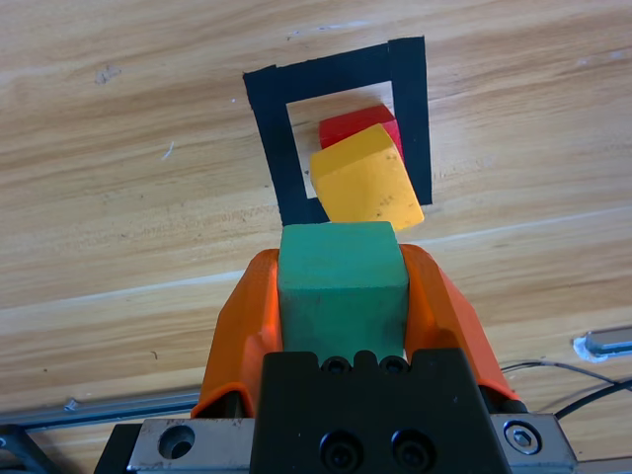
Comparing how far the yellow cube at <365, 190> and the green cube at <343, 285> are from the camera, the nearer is the green cube.
